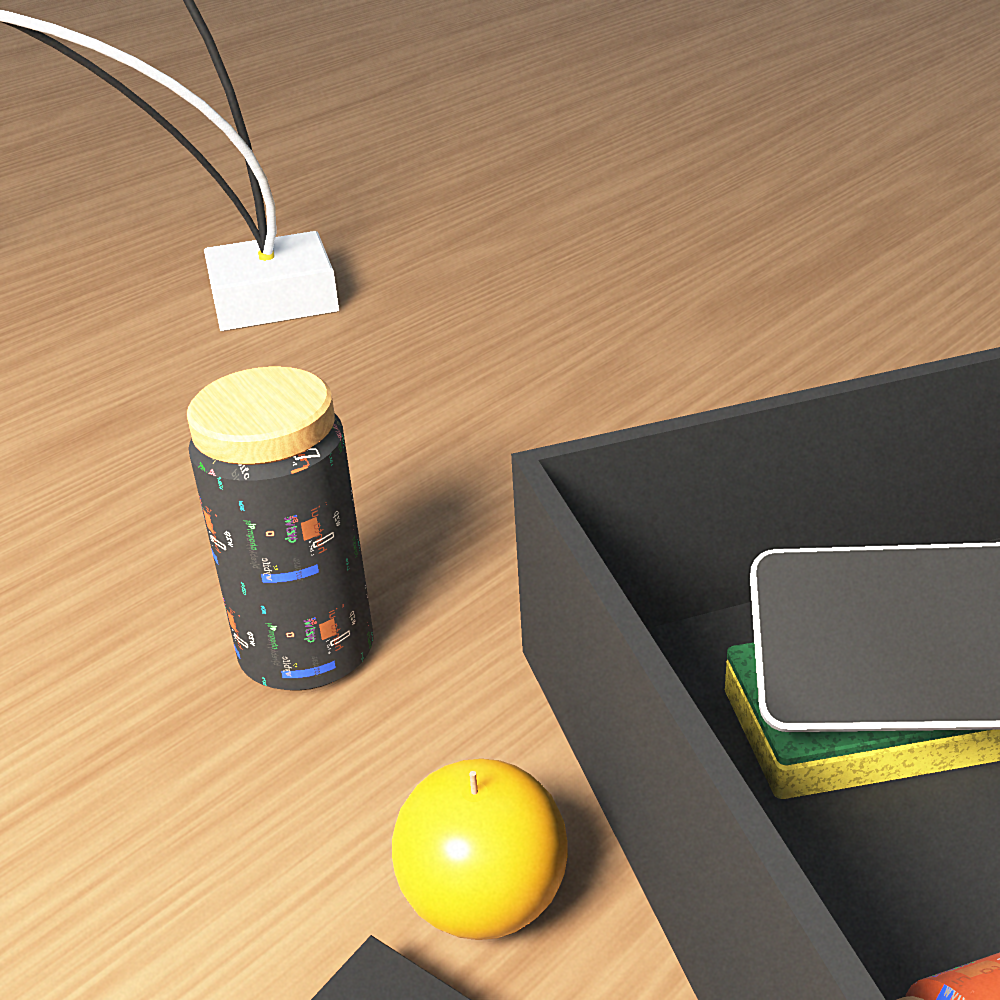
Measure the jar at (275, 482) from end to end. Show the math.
True size ≈ 15.8 cm
Edges: (249, 369), (322, 685)
Apparent size = √((322 − 249)² + (685 − 369)²) = 324 px
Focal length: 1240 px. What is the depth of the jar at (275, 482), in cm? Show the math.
Depth = focal length × true size ÷ apparent size = 1240 × 15.8 ÷ 324 = 60.5 cm
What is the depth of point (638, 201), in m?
1.113
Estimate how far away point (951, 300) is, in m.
0.923
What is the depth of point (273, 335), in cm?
93.5
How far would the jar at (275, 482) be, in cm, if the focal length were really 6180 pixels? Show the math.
Depth = focal length × true size ÷ apparent size = 6180 × 15.8 ÷ 324 = 301.4 cm
